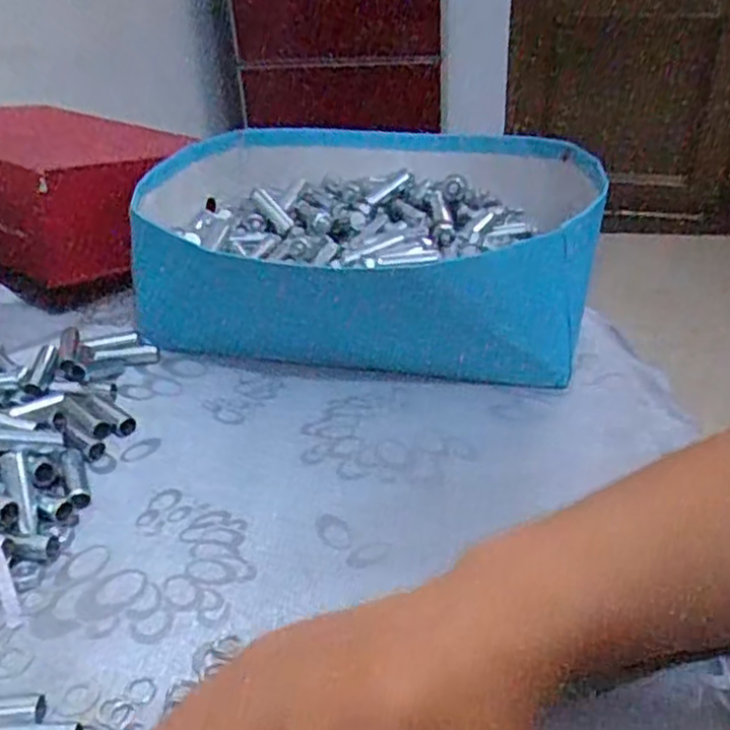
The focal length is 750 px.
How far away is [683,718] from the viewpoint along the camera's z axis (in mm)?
262

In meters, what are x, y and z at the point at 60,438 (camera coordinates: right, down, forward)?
(-0.160, 0.038, 0.394)

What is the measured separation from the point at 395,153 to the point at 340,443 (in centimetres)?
29.1

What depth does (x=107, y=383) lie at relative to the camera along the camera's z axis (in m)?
0.451

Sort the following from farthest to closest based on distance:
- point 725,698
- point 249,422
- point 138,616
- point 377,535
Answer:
1. point 249,422
2. point 377,535
3. point 138,616
4. point 725,698

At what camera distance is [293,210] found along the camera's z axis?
529mm

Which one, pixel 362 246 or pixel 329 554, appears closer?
pixel 329 554

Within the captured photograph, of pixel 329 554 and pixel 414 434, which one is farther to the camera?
pixel 414 434

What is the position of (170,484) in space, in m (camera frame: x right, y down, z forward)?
(-0.099, 0.061, 0.381)

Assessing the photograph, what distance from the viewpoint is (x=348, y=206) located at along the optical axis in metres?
0.517

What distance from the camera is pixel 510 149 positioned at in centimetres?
56.9

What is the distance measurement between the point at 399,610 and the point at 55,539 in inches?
7.84

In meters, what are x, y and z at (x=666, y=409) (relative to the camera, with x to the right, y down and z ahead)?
(0.172, 0.025, 0.422)

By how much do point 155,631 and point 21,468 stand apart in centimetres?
11.3

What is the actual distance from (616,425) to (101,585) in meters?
0.272

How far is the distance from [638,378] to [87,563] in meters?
0.326

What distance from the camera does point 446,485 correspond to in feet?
1.223

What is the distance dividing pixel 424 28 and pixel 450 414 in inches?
9.59

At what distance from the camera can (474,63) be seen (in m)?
0.500

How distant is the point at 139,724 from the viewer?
268 millimetres

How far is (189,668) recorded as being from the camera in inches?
11.31

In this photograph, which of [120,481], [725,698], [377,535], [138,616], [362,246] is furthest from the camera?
[362,246]

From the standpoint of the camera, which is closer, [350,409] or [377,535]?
[377,535]
